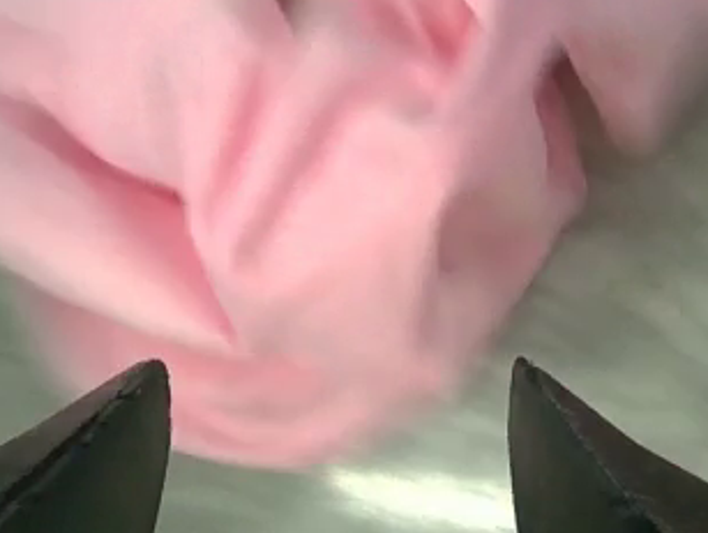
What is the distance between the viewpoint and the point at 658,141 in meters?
0.336

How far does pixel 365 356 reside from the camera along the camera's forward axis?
255mm

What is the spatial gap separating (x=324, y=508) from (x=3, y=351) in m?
0.212

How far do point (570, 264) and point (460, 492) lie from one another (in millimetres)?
106

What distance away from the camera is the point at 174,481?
17.57 inches

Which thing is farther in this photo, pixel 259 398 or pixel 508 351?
pixel 259 398

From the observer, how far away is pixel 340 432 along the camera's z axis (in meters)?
0.392

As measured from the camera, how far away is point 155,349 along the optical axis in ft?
1.349

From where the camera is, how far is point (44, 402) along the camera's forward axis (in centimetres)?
48.7

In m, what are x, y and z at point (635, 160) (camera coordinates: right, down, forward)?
(0.106, -0.040, 0.340)

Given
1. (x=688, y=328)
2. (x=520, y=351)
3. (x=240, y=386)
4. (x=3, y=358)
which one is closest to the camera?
(x=688, y=328)

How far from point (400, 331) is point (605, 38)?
0.430 feet

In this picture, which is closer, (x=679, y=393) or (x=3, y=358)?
(x=679, y=393)

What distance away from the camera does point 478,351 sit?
37.1 cm

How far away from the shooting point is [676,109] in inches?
12.78

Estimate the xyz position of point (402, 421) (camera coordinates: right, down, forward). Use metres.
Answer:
(0.021, 0.066, 0.388)

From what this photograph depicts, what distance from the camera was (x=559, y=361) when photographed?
0.356m

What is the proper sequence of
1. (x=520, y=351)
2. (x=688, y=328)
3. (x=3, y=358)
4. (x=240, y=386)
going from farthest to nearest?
1. (x=3, y=358)
2. (x=240, y=386)
3. (x=520, y=351)
4. (x=688, y=328)

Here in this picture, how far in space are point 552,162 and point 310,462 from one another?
0.580 ft

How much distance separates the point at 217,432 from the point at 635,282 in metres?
0.193

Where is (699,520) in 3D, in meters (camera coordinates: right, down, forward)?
(0.032, 0.024, 0.084)

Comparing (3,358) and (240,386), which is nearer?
(240,386)

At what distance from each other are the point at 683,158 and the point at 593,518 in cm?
26.5
